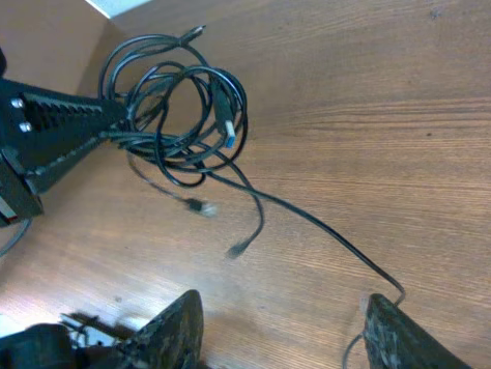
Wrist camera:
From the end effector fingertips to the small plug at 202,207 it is 17.0in.
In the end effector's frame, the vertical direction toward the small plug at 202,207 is down.
